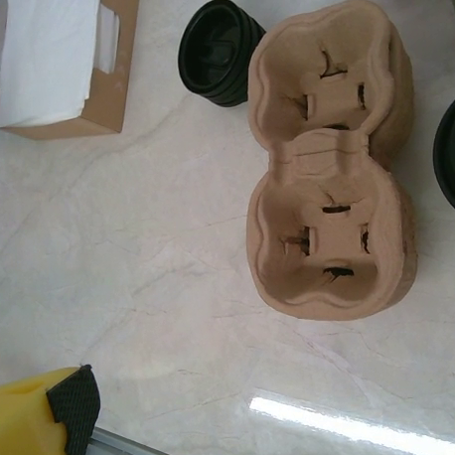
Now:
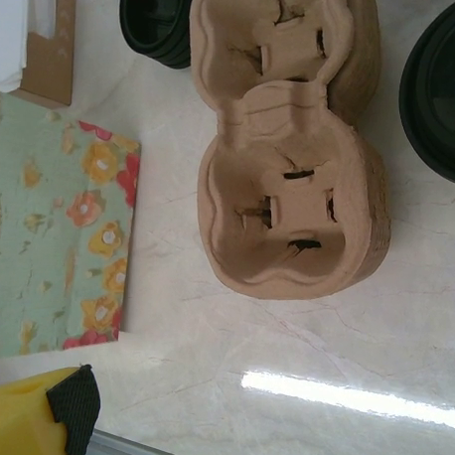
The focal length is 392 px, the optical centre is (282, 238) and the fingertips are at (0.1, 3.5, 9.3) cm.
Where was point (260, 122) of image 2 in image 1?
[308, 163]
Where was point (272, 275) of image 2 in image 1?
[312, 298]
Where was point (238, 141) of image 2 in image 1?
[286, 178]
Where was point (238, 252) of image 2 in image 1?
[280, 275]
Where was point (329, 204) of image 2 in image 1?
[363, 237]
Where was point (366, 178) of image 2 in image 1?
[400, 217]
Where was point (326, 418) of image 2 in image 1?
[347, 437]
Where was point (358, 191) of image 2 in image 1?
[393, 228]
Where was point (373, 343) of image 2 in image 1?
[395, 367]
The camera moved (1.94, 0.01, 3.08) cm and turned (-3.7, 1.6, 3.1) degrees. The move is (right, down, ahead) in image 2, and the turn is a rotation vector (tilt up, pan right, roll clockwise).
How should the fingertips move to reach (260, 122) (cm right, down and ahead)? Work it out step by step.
In image 1: (308, 163)
Lens distortion: small
Without the rotation = (308, 163) rotated by (3.7, -1.6, -3.1) degrees = (292, 135)
Parallax in x = 292 - 260 = 32 px
Pixels from centre = 292 - 282 = 10 px
Depth = (focal length * move right - pixels from centre * move ahead) / parallax = (392 * 1.94 - 10 * 3.08) / 32 = (760.48 - 30.8) / 32 = 729.68 / 32 = 22.8 cm
Right of the camera = (x - centre x) * depth / focal length = (260 - 282) * 22.8 / 392 = -1.3 cm
Down from the camera = (y - centre y) * depth / focal length = (122 - 238) * 22.8 / 392 = -6.7 cm
Offset = (right, down, depth) - fingertips = (-1.3, -6.7, 22.8) - (0.1, 3.5, 9.3) = (-1.4, -10.2, 13.5) cm
Between the fingers? no
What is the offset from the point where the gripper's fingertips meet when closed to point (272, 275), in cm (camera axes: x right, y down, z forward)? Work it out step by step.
In image 1: (312, 298)
Lens distortion: small
Without the rotation = (312, 298) rotated by (3.7, -1.6, -3.1) degrees = (303, 271)
Parallax in x = 303 - 272 = 31 px
Pixels from centre = 303 - 282 = 21 px
Depth = (focal length * move right - pixels from centre * move ahead) / parallax = (392 * 1.94 - 21 * 3.08) / 31 = (760.48 - 64.68) / 31 = 695.8 / 31 = 22.4 cm
Right of the camera = (x - centre x) * depth / focal length = (272 - 282) * 22.4 / 392 = -0.6 cm
Down from the camera = (y - centre y) * depth / focal length = (275 - 238) * 22.4 / 392 = 2.1 cm
Offset = (right, down, depth) - fingertips = (-0.6, 2.1, 22.4) - (0.1, 3.5, 9.3) = (-0.7, -1.4, 13.1) cm
Between the fingers? no
